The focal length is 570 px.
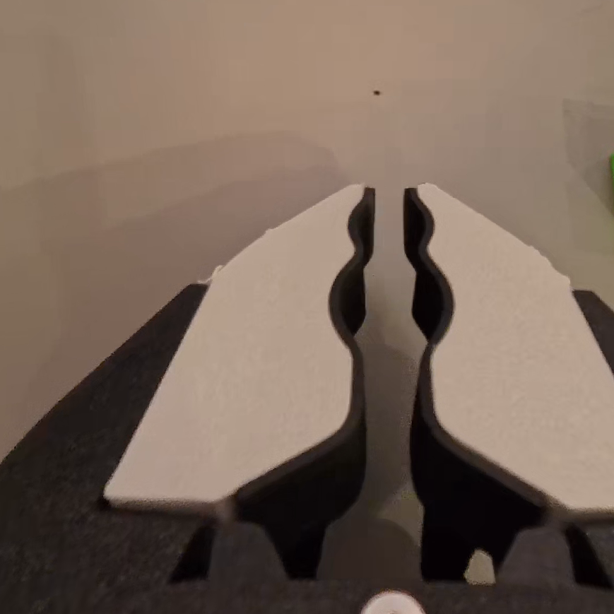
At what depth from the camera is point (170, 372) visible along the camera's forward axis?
0.274 ft

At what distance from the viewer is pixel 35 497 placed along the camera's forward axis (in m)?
0.071

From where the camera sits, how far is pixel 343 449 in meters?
0.072

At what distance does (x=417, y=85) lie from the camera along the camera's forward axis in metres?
0.179

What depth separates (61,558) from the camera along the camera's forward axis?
0.066 m

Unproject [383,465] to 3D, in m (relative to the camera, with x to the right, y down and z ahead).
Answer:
(0.022, 0.039, 0.151)

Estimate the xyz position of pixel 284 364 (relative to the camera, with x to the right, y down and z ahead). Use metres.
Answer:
(-0.002, 0.007, 0.082)

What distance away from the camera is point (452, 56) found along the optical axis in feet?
0.598

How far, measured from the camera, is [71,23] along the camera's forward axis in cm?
17.3

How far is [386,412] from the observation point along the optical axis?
0.506 ft

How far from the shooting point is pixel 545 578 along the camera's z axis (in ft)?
0.187

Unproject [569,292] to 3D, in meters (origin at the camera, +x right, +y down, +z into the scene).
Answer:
(0.044, -0.003, 0.088)
